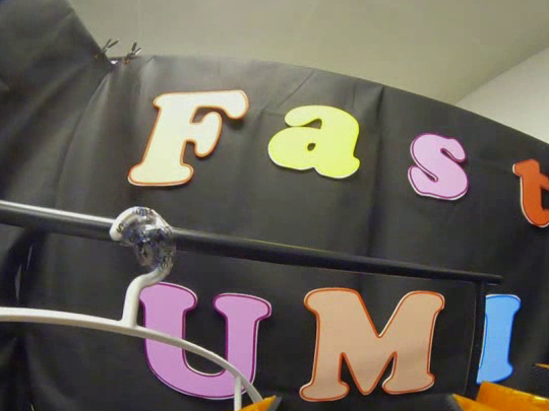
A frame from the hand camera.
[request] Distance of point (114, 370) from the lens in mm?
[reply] ~583 mm
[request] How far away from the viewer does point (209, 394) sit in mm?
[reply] ~582 mm
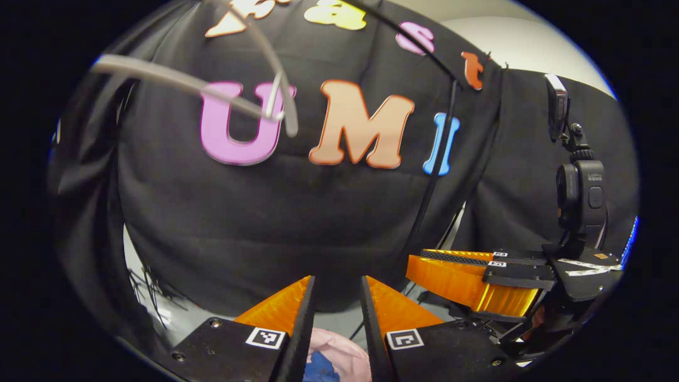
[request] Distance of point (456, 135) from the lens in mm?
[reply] ~711 mm
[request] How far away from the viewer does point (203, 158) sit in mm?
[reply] ~492 mm
